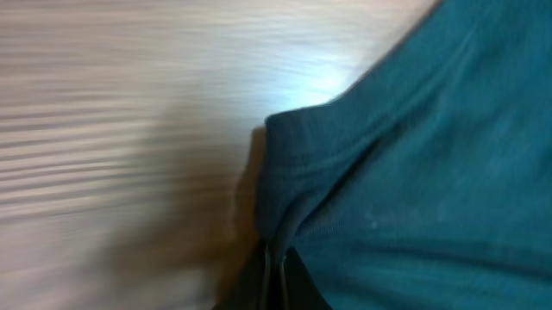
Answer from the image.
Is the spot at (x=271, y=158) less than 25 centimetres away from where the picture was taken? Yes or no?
Yes
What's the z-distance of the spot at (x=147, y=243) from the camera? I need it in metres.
0.116 metres
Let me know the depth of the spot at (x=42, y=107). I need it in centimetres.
11.4 centimetres
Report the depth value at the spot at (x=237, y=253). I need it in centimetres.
11.9 centimetres
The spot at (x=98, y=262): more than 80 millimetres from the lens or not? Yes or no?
Yes
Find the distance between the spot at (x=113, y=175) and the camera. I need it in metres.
0.116 metres
